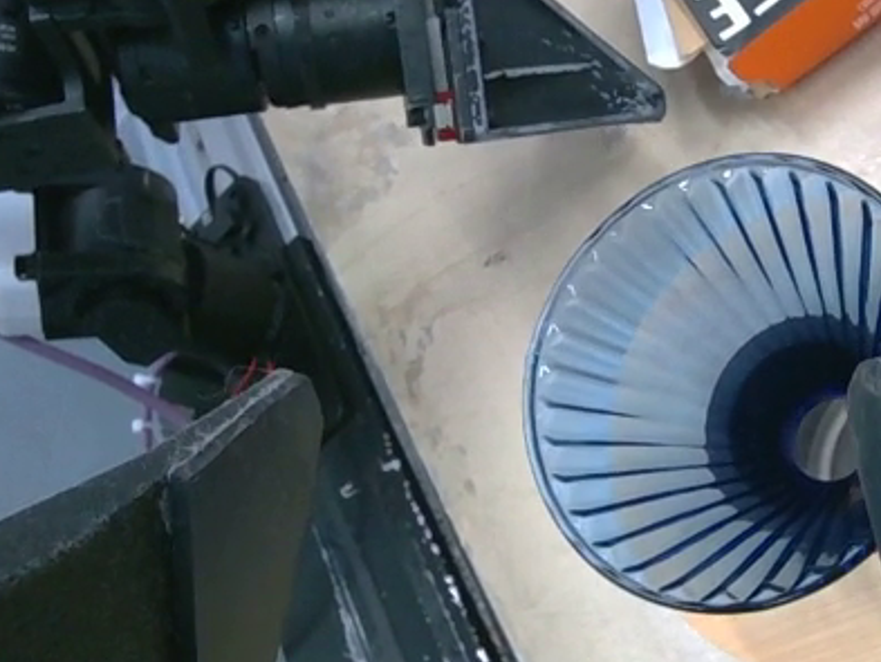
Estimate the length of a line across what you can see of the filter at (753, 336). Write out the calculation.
True size: about 9.6 cm
Opposite edges: (630, 588), (836, 169)
Apparent size = sqrt((836 - 630)^2 + (588 - 169)^2) = 467 px
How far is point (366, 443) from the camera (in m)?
0.515
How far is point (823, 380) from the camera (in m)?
0.256
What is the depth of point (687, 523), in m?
0.221
